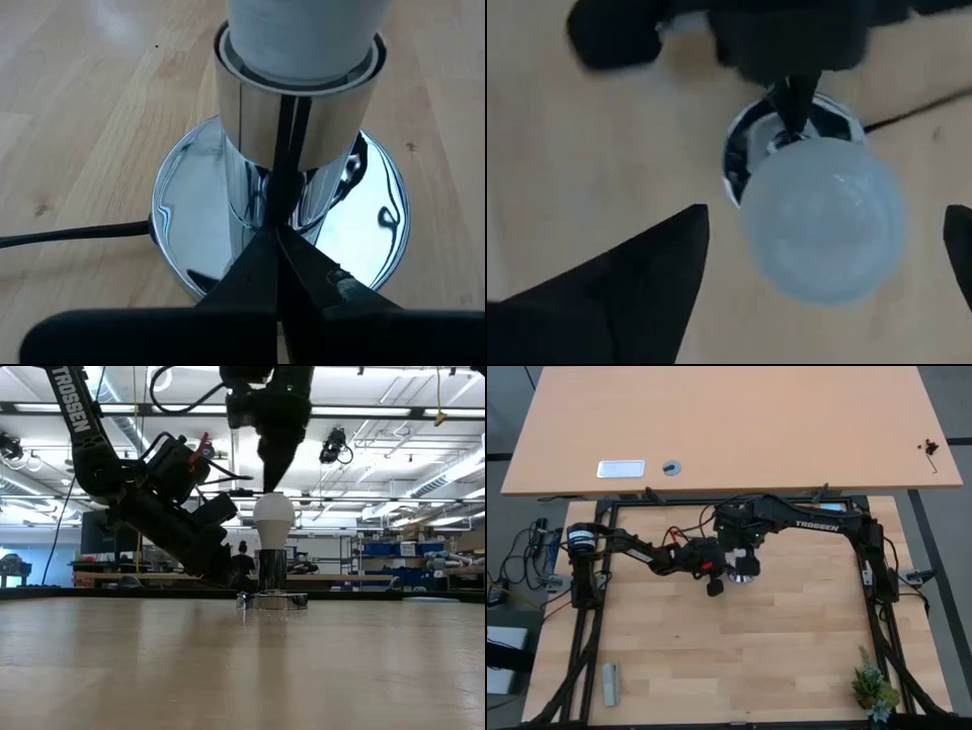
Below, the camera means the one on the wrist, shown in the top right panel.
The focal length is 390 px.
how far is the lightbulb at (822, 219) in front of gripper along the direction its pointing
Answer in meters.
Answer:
0.014 m
